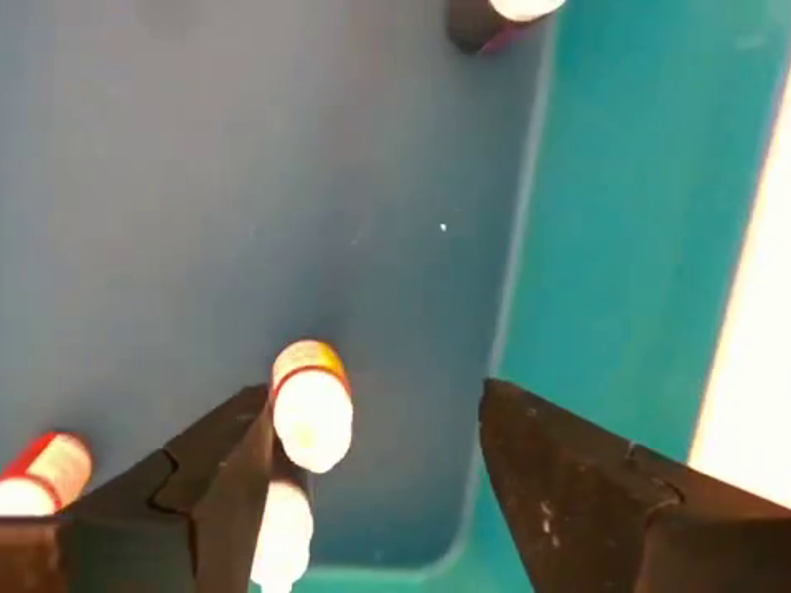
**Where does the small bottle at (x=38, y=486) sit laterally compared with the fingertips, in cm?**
left 7.8 centimeters

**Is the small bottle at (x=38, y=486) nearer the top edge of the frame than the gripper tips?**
no

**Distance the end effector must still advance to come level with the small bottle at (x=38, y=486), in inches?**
0.3 inches

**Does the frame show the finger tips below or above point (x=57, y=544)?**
above

